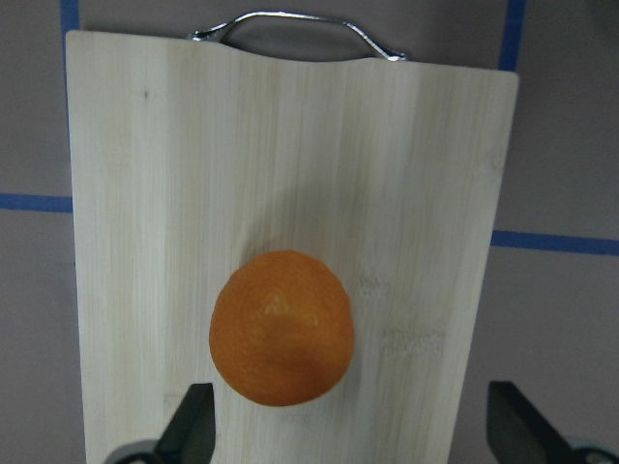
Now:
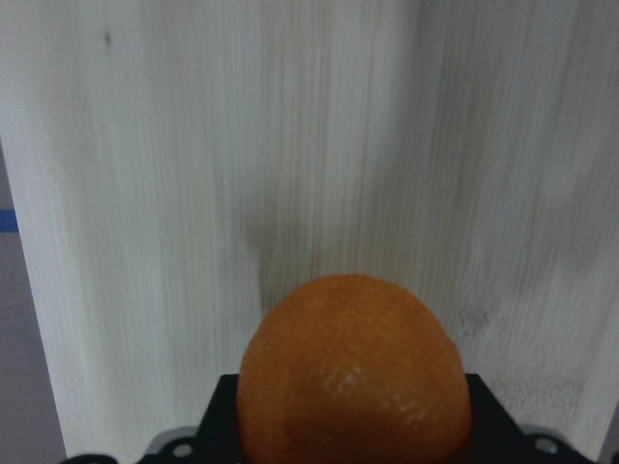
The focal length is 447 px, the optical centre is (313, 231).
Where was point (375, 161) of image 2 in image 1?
[305, 175]
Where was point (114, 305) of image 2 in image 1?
[130, 263]
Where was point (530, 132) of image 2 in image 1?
[398, 162]
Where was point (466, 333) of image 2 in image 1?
[365, 293]
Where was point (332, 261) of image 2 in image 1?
[277, 239]
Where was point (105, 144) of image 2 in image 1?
[137, 156]
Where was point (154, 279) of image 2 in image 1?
[159, 246]
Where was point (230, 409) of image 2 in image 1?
on the gripper
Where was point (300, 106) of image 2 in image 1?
[259, 139]
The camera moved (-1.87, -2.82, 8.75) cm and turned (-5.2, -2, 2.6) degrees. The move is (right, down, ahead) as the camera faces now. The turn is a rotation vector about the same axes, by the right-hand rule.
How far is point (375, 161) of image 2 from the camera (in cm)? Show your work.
In image 1: (305, 175)
Lens distortion: small
Without the rotation = (305, 175) rotated by (5.2, 2, -2.6) degrees = (317, 133)
Parallax in x = 317 − 375 = -58 px
Pixels from centre = 317 − 313 = 4 px
Depth = (focal length × move right − pixels from centre × move ahead) / parallax = (447 × (-1.87) − 4 × 8.75) / (-58) = (-835.89 − 35) / (-58) = -870.89 / (-58) = 15.0 cm
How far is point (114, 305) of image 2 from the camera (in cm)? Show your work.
In image 1: (130, 263)
Lens distortion: small
Without the rotation = (130, 263) rotated by (5.2, 2, -2.6) degrees = (149, 230)
Parallax in y = 230 − 305 = -75 px
Pixels from centre = 230 − 231 = -1 px
Depth = (focal length × move down − pixels from centre × move ahead) / parallax = (447 × (-2.82) − (-1) × 8.75) / (-75) = (-1260.54 − (-8.75)) / (-75) = -1251.79 / (-75) = 16.7 cm
